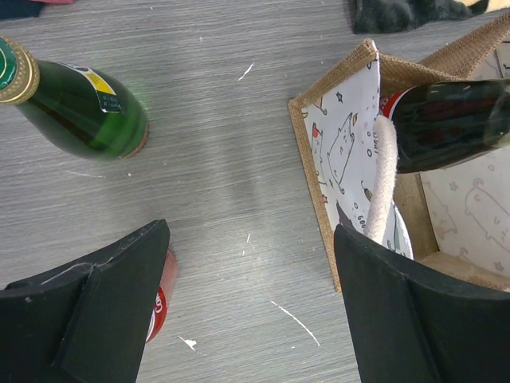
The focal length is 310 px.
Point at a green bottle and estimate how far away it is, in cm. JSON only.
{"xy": [82, 109], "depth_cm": 18.1}
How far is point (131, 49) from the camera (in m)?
0.307
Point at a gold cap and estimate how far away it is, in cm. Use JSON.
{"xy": [18, 65], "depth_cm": 13.0}
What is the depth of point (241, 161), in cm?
32.8
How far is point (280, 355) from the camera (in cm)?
34.6
